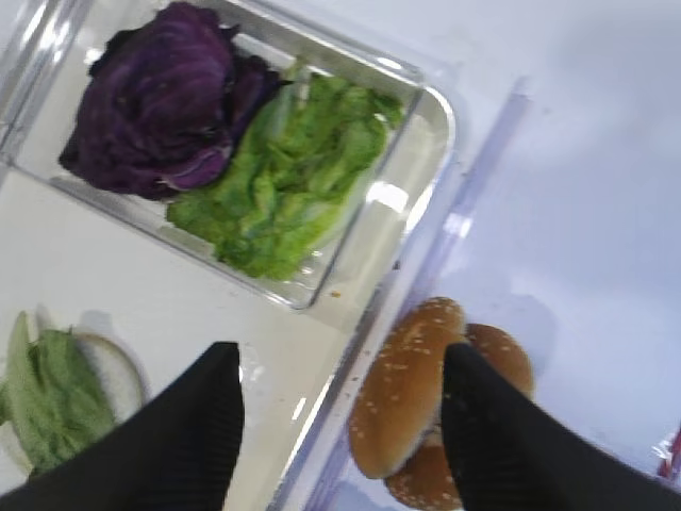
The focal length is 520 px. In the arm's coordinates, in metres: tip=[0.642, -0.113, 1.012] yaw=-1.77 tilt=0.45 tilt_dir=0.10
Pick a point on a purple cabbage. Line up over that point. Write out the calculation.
Purple cabbage: pixel (171, 100)
Where the gripper would land: (385, 312)
Offset right in the image ≈ -0.113 m
Offset up in the image ≈ 0.116 m
Image right, in the arm's axes = (cos(yaw), sin(yaw)) = (cos(-1.77), sin(-1.77)) = (-0.198, -0.980)
Image up, in the arm's axes = (-sin(yaw), cos(yaw)) = (0.980, -0.198)
Move = offset right × image right + offset up × image up = -0.113 × (-0.198, -0.980) + 0.116 × (0.980, -0.198) = (0.136, 0.088) m
Target = tip + move = (0.642, -0.113) + (0.136, 0.088) = (0.778, -0.025) m
Length of the move = √(0.136² + 0.088²) = 0.162 m
Lined up before the move (within 0.02 m)? 0.162 ≥ 0.02, so no
